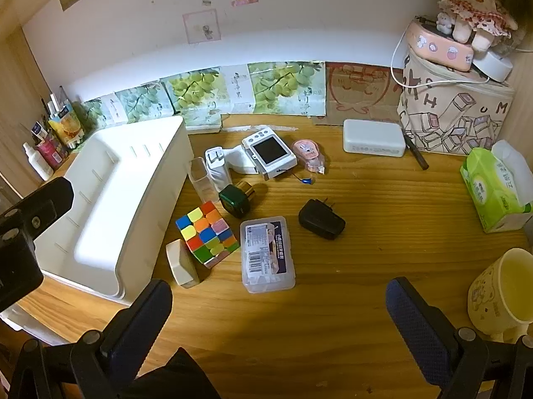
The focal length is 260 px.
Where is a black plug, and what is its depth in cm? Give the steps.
Location: (318, 219)
Edges: (302, 207), (340, 232)
Apparent size = √((340 − 302)² + (232 − 207)²) = 45 px
Actual size ≈ 6.3 cm
Depth = focal length × actual size / apparent size = 260 × 6.3 / 45 = 36.4 cm
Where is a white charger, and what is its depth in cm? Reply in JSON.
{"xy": [362, 136], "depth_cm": 42.8}
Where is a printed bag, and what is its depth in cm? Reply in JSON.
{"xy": [450, 119], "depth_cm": 36.3}
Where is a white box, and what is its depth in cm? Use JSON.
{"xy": [128, 175], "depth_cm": 47.3}
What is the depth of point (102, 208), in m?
0.428
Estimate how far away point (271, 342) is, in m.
0.276
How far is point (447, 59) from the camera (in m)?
0.306
